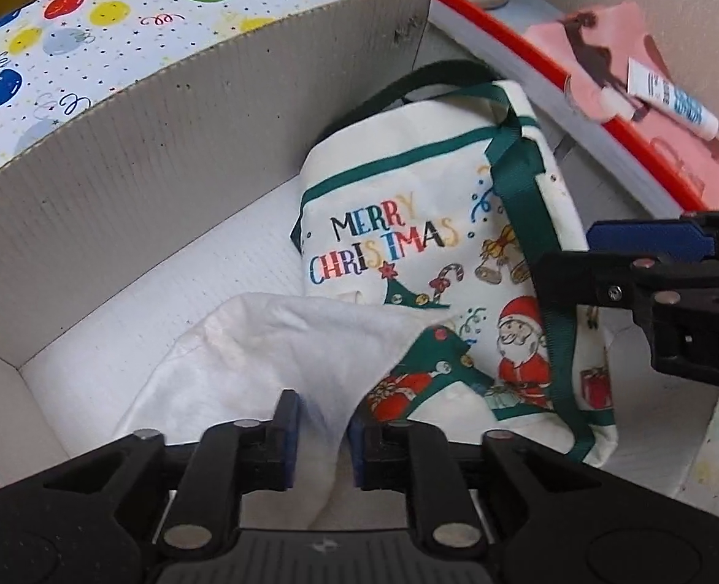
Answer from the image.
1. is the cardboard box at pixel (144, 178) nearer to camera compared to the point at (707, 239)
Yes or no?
No
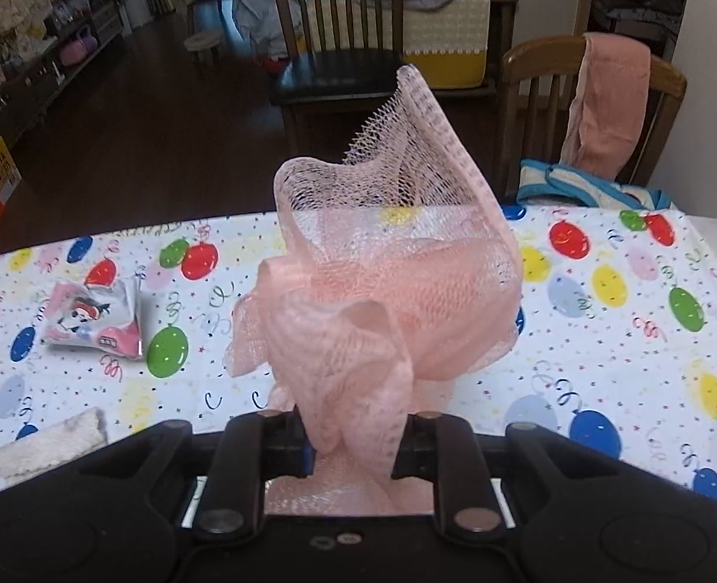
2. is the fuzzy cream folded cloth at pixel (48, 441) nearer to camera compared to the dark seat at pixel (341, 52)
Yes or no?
Yes
